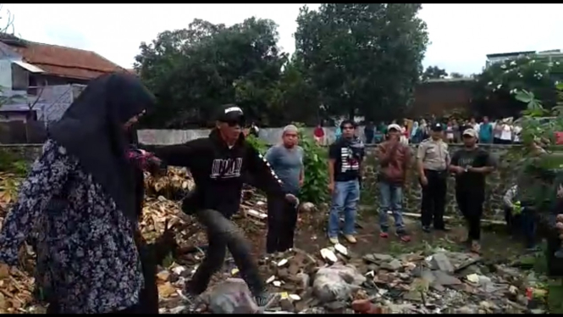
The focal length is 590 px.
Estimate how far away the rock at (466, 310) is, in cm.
477.7
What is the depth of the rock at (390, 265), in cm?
590.2
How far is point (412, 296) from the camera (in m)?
5.043
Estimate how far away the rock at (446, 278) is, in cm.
552.3
